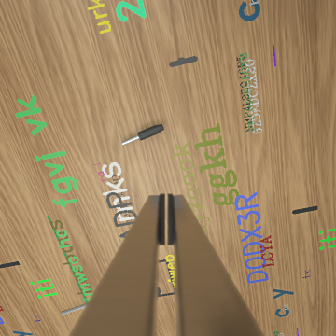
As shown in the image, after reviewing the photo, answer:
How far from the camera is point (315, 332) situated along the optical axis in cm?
35.4

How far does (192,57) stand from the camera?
0.773 feet

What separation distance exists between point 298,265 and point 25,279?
1.057 feet

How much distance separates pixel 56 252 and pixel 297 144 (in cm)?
28.4

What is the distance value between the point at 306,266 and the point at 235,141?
0.580ft

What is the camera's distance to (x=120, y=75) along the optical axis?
0.242 metres

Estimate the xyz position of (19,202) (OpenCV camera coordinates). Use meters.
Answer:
(-0.157, 0.036, 0.292)

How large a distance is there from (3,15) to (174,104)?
0.520 feet

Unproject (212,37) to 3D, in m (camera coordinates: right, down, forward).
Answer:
(0.037, -0.110, 0.230)

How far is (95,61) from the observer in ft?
0.783

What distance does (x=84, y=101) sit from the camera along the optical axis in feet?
0.825

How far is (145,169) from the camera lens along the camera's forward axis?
27.5cm

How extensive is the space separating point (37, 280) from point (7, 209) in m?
0.098

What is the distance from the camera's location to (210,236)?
30.3 cm

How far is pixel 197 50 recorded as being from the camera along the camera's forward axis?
233 mm

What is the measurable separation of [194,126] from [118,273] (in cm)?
21.2

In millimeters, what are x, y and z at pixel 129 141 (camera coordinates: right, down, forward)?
(-36, -25, 258)

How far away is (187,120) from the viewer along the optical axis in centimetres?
25.6
